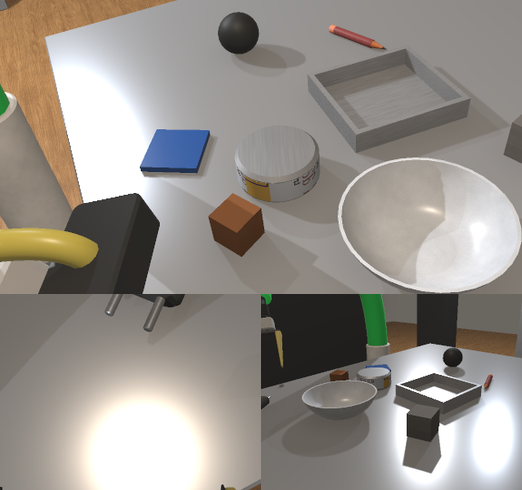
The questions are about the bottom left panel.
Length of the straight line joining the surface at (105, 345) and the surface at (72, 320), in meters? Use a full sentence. The direct distance between the surface at (105, 345) and the surface at (72, 320) works out to 0.020m.
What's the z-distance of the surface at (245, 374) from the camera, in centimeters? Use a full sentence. Measured from the camera, the surface at (245, 374) is 17.9cm away.
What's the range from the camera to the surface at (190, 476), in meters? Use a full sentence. The distance between the lens and the surface at (190, 476) is 0.171m.
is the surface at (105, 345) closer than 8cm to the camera No
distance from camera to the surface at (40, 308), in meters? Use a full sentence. The range from the camera to the surface at (40, 308) is 0.184m.
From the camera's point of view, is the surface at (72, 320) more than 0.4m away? No
